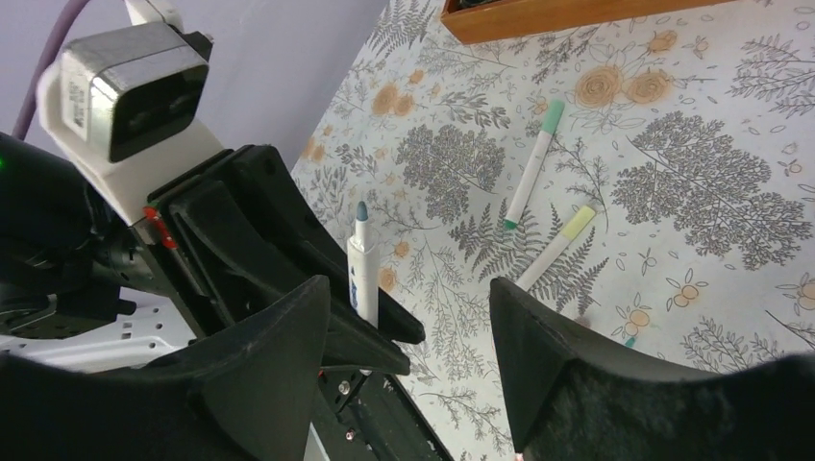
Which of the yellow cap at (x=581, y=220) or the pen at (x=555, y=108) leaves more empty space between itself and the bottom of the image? The pen.
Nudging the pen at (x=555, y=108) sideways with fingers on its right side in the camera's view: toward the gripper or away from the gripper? Toward the gripper.
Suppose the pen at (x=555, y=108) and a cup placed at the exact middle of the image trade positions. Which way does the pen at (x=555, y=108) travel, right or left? Left.
